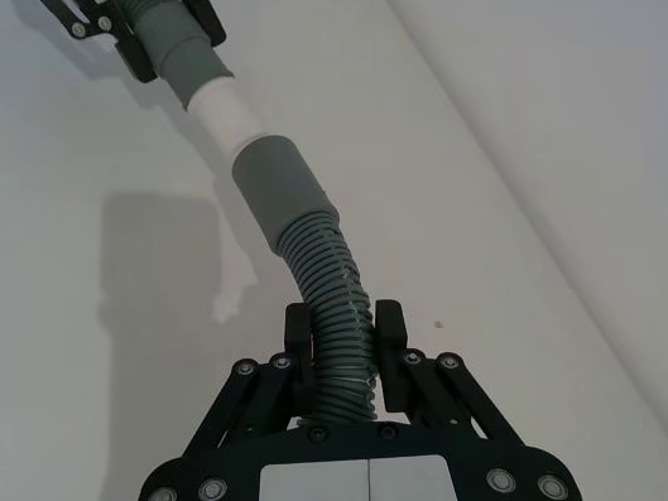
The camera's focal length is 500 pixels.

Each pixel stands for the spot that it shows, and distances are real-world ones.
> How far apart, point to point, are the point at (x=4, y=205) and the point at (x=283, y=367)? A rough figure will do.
13 centimeters
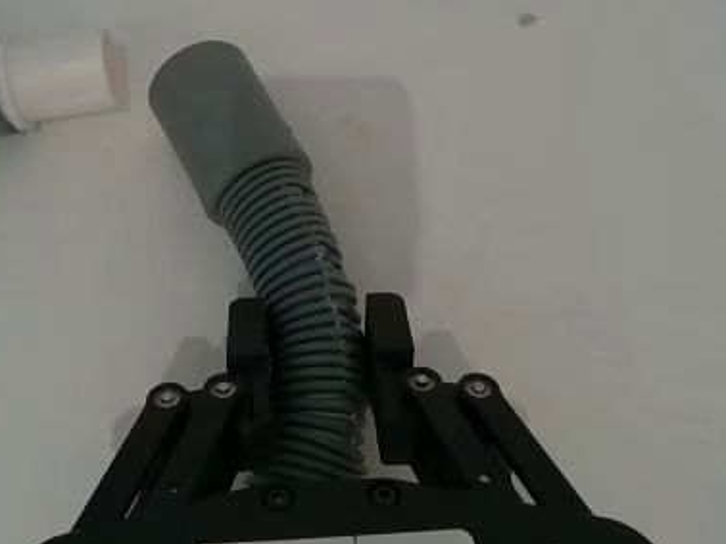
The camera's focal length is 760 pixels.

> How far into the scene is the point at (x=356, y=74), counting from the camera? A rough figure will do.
18 centimeters
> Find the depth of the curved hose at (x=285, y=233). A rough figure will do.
16 centimeters
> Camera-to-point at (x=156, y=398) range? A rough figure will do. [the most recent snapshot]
15 centimeters
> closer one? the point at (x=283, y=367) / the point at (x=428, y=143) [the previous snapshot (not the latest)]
The point at (x=283, y=367)
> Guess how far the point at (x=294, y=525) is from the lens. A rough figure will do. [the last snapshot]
11 centimeters
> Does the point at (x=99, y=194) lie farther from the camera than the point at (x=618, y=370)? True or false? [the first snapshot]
False
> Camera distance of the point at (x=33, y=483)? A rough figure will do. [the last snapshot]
15 centimeters
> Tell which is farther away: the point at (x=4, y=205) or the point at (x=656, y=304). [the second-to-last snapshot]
The point at (x=656, y=304)
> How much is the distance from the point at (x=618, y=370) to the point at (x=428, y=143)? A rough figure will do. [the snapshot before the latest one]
18 centimeters
